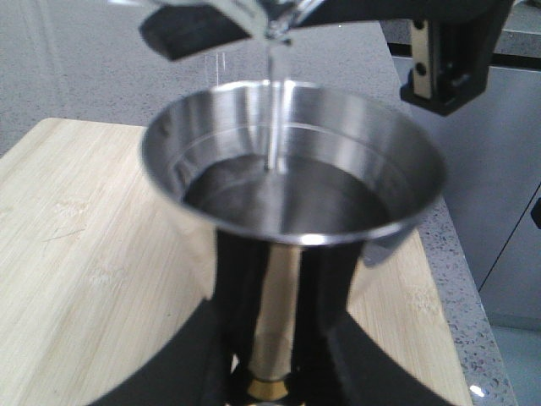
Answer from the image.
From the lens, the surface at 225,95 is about 8.6 cm away.
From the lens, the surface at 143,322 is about 19.3 cm away.
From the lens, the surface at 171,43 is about 7.7 cm away.
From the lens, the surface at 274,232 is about 8.5 cm away.
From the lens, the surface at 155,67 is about 47.0 cm away.
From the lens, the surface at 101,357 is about 17.9 cm away.
